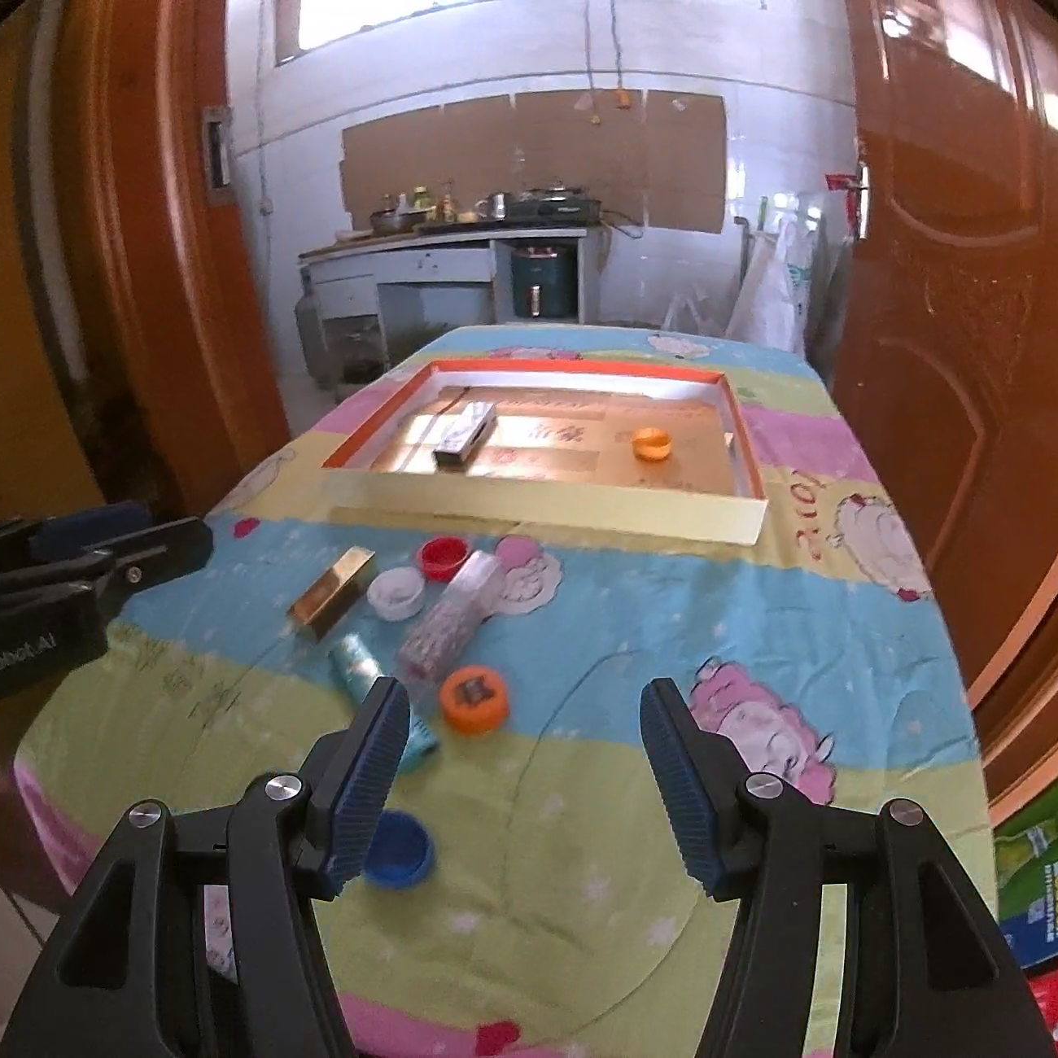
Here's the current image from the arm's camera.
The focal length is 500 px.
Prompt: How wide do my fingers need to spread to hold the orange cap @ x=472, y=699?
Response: Approximately 2.9 cm.

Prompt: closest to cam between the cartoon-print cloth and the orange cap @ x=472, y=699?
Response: The cartoon-print cloth.

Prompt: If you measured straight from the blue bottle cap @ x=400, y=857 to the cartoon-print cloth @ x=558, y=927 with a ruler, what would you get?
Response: Approximately 6.5 cm.

